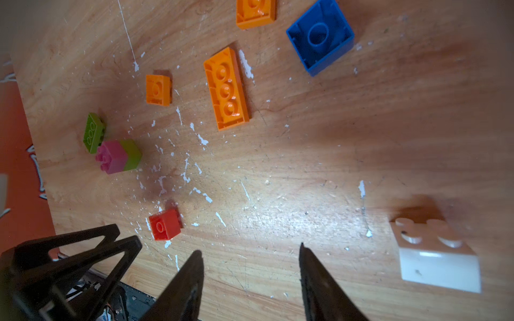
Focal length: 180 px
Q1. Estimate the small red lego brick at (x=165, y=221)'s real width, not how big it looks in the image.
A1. 38 millimetres wide.

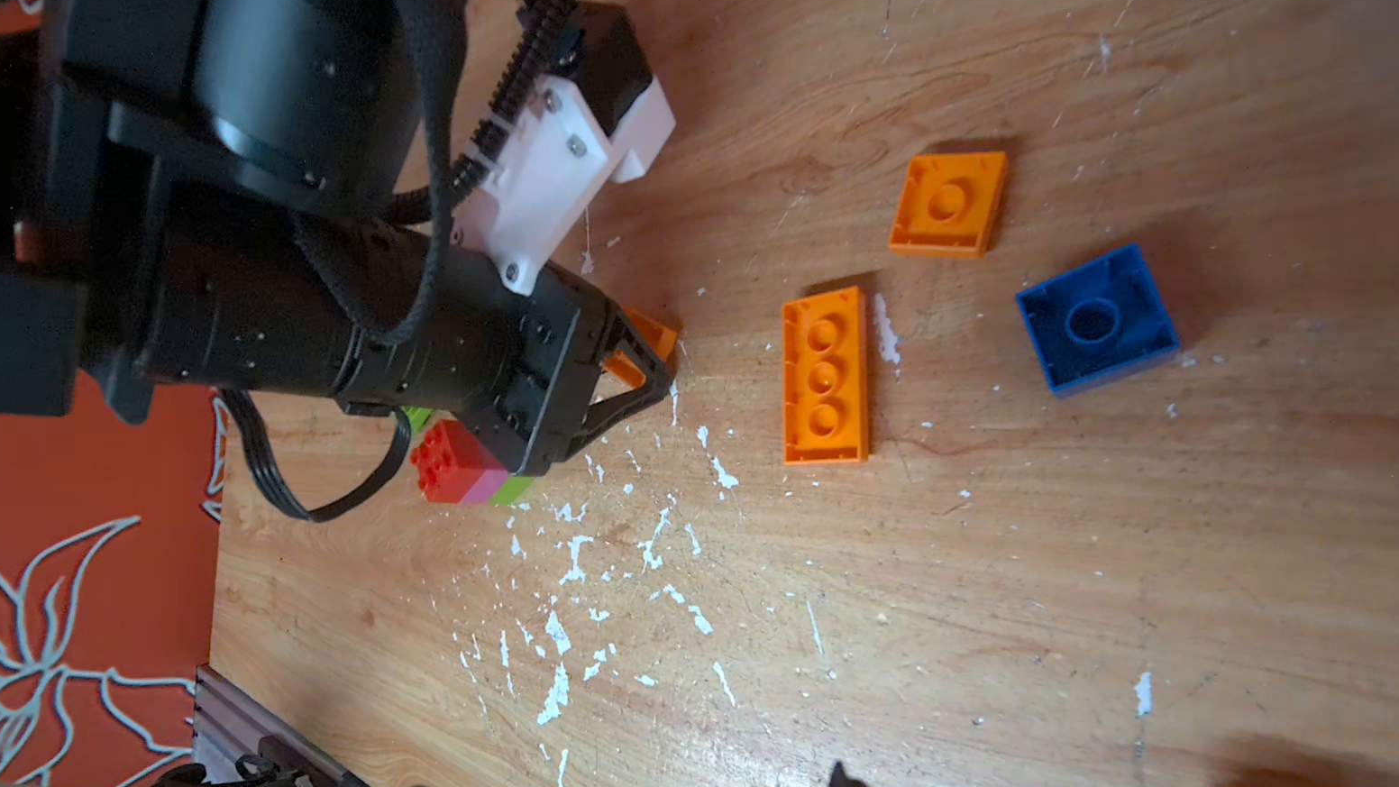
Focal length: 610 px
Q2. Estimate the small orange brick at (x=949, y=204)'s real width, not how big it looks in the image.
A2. 34 millimetres wide.

